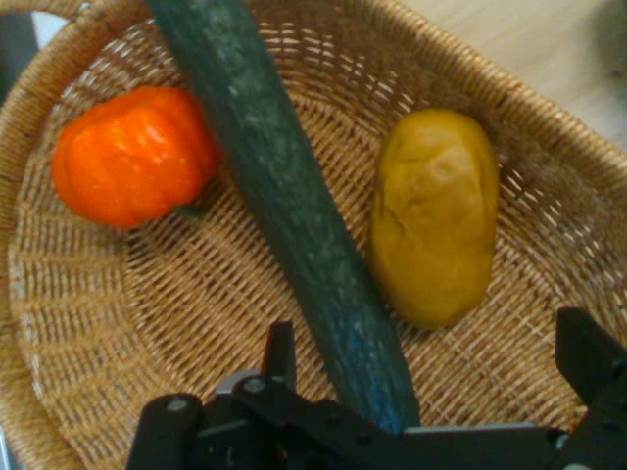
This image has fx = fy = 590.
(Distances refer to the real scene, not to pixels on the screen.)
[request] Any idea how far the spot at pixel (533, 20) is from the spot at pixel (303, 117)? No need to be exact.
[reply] ~12 centimetres
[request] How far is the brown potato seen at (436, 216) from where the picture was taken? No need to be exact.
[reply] ~23 centimetres
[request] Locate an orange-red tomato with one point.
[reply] (132, 153)
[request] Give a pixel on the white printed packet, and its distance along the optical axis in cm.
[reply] I can't see the white printed packet here.
